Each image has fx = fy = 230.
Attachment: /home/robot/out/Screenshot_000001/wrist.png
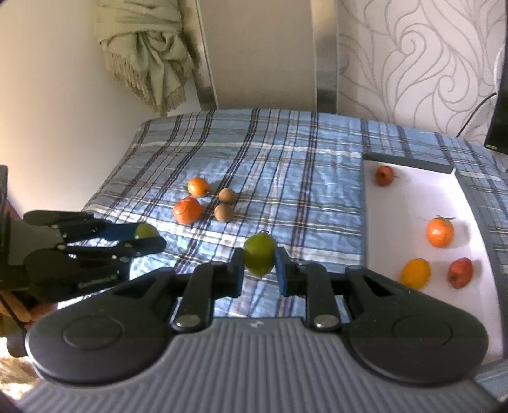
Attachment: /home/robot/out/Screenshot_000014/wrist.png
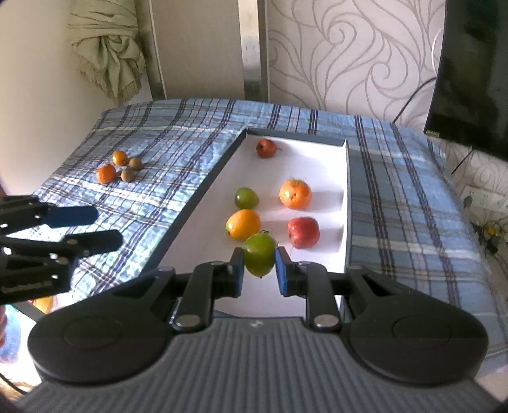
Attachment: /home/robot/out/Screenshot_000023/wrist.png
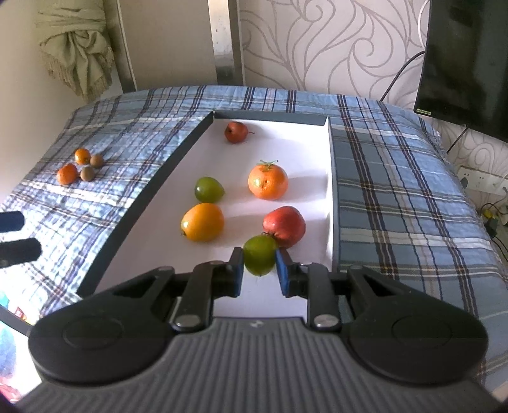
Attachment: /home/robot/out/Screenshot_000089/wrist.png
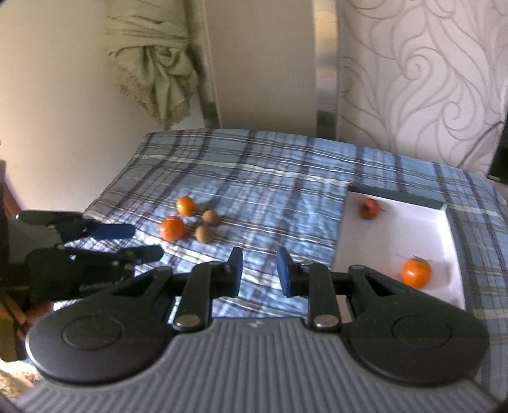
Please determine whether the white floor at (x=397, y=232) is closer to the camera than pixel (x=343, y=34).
Yes
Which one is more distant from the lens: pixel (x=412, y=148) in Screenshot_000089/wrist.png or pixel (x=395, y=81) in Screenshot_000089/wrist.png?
Pixel (x=412, y=148) in Screenshot_000089/wrist.png
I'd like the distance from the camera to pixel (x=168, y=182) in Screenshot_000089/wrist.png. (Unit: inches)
17.9 in
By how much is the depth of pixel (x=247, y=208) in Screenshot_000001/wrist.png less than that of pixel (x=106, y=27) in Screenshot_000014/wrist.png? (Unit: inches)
4.5 in
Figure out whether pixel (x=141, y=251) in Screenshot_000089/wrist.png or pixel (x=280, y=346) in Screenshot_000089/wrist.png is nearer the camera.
Pixel (x=280, y=346) in Screenshot_000089/wrist.png
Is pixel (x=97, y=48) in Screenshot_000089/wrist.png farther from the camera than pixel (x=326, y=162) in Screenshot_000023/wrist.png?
Yes
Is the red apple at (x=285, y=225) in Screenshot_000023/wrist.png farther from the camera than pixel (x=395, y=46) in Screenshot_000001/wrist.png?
No
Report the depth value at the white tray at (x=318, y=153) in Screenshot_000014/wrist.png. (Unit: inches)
14.8 in
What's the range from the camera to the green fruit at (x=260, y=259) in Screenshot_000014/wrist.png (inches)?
5.3 in
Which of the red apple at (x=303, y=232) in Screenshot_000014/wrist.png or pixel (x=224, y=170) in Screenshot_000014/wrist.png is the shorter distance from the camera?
The red apple at (x=303, y=232) in Screenshot_000014/wrist.png
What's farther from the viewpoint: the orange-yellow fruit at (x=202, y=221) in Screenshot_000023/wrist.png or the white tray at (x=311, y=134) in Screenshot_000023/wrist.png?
The white tray
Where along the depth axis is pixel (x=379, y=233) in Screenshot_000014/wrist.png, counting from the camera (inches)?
10.4 in
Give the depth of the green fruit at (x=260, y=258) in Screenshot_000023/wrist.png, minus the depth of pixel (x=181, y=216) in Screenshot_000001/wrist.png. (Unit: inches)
-6.7 in
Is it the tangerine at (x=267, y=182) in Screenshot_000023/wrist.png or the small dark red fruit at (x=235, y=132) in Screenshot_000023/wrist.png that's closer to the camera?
The tangerine
